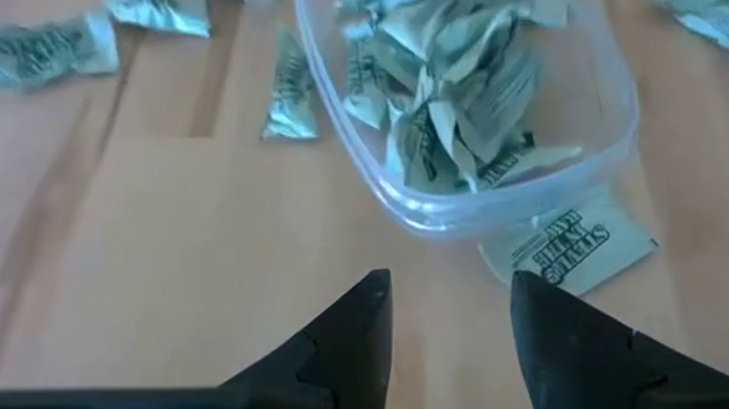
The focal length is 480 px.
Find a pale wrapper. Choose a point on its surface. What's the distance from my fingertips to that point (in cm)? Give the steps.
Where the fingertips would meet: pixel (454, 291), depth ~ 11.0 cm
Pale wrapper: pixel (22, 56), depth ~ 20.2 cm
Ahead = object depth - fingertip depth = 20.2 - 11.0 = 9.2 cm
Right of the fingertips ~ -17.7 cm
Down from the fingertips ~ -8.5 cm
Distance = sqrt(ahead**2 + right**2 + down**2) = sqrt(9.2**2 + (-17.7)**2 + (-8.5)**2) = 21.7 cm
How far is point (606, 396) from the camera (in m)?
0.07
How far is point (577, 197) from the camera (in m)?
0.18
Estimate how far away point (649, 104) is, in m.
0.21
